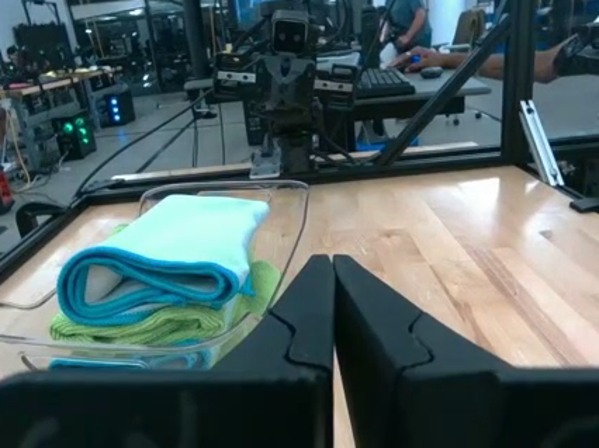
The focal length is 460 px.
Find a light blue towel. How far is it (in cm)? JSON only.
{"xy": [172, 263], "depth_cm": 24.9}
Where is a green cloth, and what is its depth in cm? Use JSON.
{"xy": [179, 323], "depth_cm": 25.7}
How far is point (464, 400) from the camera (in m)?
0.043
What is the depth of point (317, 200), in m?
0.673
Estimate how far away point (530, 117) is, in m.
0.708
